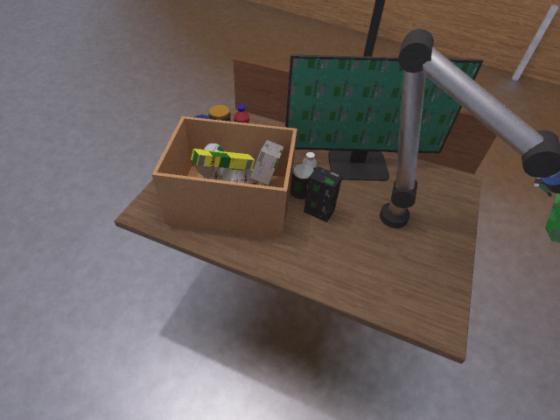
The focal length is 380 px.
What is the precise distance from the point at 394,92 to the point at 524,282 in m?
1.42

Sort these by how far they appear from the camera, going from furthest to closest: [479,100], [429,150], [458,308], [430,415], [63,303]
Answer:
[63,303] > [430,415] > [429,150] > [458,308] > [479,100]

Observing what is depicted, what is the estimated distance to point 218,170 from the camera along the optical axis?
1.24 metres

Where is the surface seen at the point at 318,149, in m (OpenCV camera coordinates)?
(0.144, -0.229, 1.438)

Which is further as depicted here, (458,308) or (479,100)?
(458,308)

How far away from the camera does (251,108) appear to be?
1887mm

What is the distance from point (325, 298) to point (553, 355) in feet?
4.47

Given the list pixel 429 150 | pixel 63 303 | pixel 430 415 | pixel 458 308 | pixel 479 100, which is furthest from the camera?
pixel 63 303

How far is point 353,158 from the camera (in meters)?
1.49

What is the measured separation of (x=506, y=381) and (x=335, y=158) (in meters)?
1.23

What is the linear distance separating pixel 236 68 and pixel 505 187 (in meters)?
1.89

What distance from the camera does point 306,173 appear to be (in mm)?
1300

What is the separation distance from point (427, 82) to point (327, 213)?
20.54 inches

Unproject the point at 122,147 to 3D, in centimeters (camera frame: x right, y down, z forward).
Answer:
(-110.9, -44.0, 261.7)

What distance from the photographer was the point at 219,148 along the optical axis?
1.26 m

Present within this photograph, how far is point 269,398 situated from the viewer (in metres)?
1.59

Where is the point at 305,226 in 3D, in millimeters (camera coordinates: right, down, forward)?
(85, 54, 1288)

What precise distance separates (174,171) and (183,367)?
0.91m

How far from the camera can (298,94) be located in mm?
1264

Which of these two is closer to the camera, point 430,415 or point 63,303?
point 430,415

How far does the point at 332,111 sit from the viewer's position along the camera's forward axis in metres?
1.32

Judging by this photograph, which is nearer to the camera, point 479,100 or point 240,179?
point 479,100

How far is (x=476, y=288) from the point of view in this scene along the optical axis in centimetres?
201.1
